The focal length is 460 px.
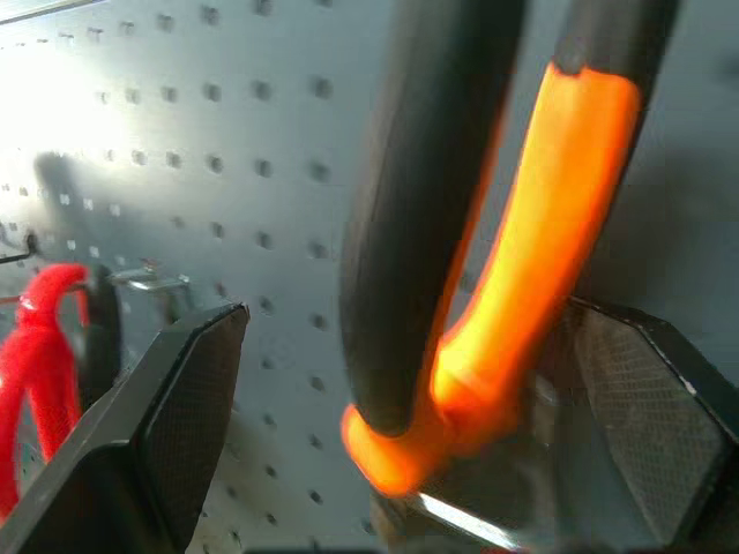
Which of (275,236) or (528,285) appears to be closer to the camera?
(528,285)

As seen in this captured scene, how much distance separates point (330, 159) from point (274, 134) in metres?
0.02

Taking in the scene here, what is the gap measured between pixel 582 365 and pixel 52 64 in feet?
0.76

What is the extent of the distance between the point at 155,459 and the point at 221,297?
0.11 meters

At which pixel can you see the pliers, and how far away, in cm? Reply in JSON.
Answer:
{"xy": [543, 230], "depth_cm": 8.3}

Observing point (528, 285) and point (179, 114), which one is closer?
point (528, 285)

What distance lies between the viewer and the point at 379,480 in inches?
3.30

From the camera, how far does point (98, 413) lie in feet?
0.21

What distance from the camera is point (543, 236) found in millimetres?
83

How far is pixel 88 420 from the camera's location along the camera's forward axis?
6.3 centimetres

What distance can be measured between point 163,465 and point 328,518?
126 millimetres

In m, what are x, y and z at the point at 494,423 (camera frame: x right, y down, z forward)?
(0.027, 0.031, 0.095)

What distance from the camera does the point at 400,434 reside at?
0.251ft

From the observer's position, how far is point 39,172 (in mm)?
217

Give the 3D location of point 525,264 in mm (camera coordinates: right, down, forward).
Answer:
(29, -2, 83)

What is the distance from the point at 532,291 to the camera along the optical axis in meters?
0.08

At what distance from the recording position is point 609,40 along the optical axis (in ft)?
0.22
